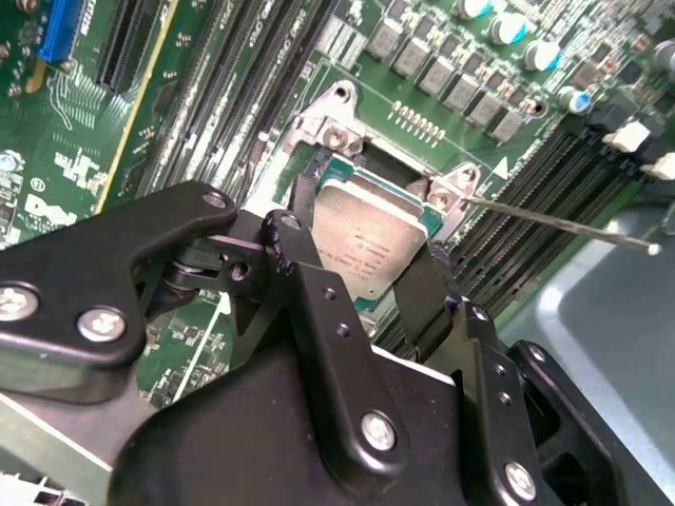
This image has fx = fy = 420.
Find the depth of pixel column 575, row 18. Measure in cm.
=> about 13.2 cm
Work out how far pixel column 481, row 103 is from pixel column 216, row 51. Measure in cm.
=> about 8.9 cm
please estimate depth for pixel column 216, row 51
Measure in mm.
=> about 134 mm
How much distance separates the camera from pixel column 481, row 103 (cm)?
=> about 13.8 cm
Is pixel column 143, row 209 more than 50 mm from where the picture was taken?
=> yes
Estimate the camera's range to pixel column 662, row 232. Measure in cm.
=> about 15.2 cm
